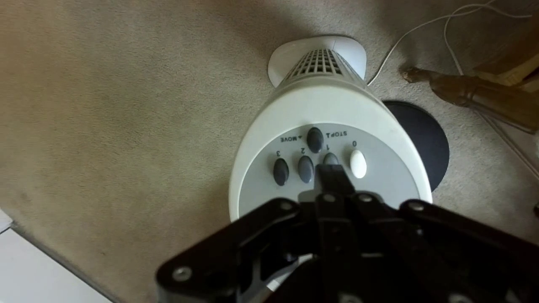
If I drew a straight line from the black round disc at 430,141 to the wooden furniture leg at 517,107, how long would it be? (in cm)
approx 48.5 cm
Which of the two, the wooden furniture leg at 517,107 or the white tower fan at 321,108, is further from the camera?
It would be the wooden furniture leg.
